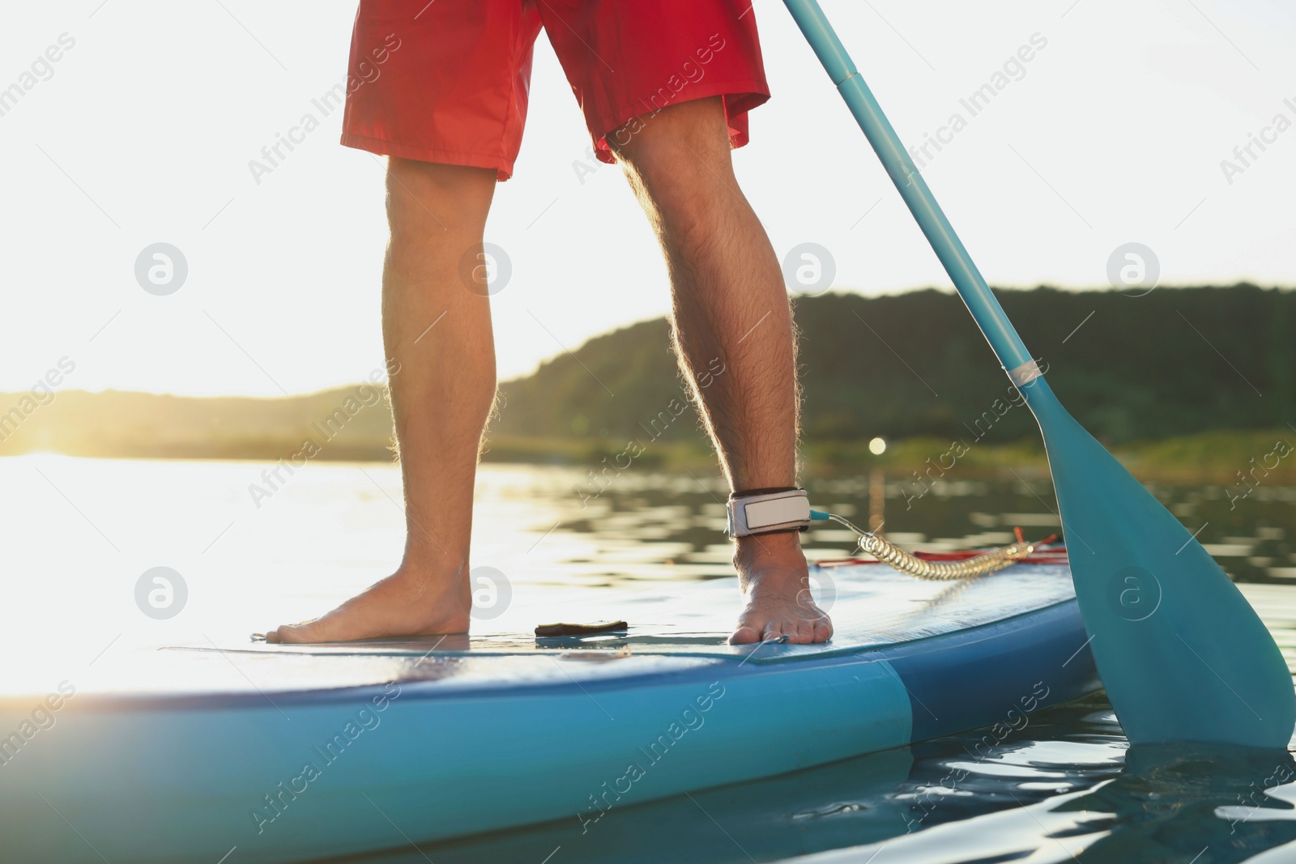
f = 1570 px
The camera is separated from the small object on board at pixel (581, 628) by 1.98 m.
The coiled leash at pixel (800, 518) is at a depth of 2.00 m.
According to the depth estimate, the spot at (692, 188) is 2.02 m from the camera.
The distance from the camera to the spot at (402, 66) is 2.04 m.
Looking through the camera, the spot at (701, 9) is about 1.99 m away.
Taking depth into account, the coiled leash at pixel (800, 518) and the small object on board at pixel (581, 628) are 0.31 m apart.
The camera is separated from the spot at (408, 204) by 2.08 m.
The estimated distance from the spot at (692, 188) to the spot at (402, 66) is 0.41 m.
